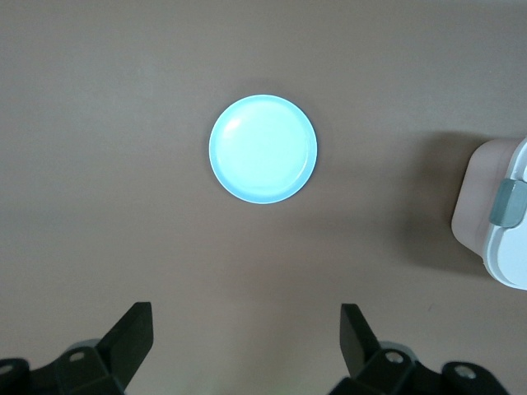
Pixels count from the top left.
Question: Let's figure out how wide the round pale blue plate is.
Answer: 18.5 centimetres

